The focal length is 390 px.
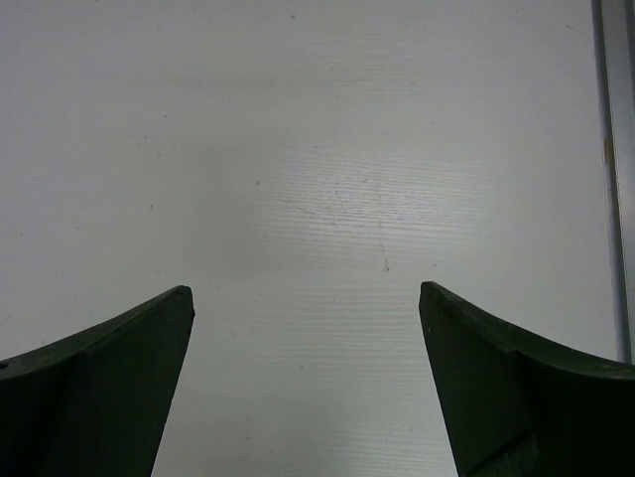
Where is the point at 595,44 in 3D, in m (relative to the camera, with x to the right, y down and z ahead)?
(0.242, -0.172, 0.339)

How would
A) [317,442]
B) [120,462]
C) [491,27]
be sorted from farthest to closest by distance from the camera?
1. [491,27]
2. [317,442]
3. [120,462]

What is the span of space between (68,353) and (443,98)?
0.325 m

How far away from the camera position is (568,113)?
32.8cm

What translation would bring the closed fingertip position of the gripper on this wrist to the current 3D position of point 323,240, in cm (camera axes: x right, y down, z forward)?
(0.9, -2.0, 16.0)

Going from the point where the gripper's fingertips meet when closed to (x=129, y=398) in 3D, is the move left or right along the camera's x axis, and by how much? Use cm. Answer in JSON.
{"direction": "left", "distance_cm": 4.3}

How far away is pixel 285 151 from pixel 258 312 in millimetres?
130

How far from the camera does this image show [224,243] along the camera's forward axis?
1.010ft

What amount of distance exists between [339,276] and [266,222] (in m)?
0.072

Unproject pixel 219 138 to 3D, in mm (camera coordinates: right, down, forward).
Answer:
(-82, -84, 322)

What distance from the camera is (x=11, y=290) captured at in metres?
0.301

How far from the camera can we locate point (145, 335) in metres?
0.108

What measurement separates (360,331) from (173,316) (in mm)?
193

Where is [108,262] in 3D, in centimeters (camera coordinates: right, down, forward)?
(-16.5, 1.7, 30.5)

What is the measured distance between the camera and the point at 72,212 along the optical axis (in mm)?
311

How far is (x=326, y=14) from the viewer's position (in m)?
0.340

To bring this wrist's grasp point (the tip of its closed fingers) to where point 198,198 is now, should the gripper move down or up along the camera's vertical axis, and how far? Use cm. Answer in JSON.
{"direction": "up", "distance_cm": 5.4}

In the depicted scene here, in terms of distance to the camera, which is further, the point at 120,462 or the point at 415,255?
the point at 415,255

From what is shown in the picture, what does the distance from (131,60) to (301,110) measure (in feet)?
0.503

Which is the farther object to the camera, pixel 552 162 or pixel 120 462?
pixel 552 162

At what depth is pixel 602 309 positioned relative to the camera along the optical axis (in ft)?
0.995

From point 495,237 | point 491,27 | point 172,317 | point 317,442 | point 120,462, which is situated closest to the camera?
point 120,462

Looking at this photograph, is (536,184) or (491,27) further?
(491,27)

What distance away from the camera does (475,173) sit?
1.046 ft

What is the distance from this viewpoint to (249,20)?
13.35 inches

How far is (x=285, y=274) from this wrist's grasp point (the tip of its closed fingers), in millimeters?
157

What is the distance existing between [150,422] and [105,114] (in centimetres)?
29.6
